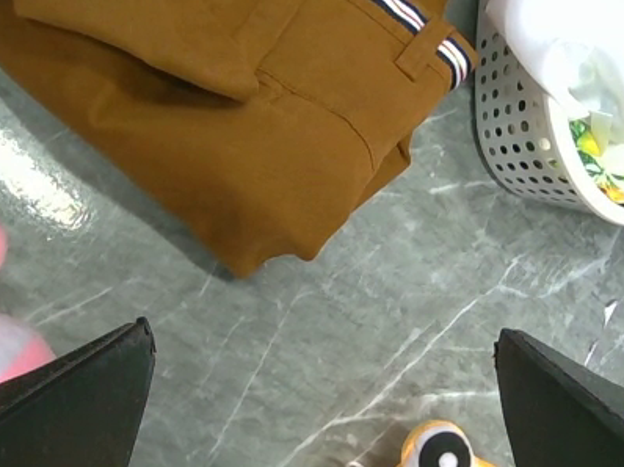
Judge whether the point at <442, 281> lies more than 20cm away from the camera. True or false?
true
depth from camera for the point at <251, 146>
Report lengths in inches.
~9.6in
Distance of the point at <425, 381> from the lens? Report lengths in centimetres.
~37.0cm
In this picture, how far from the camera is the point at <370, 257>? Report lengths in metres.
~0.354m
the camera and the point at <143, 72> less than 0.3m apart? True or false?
true
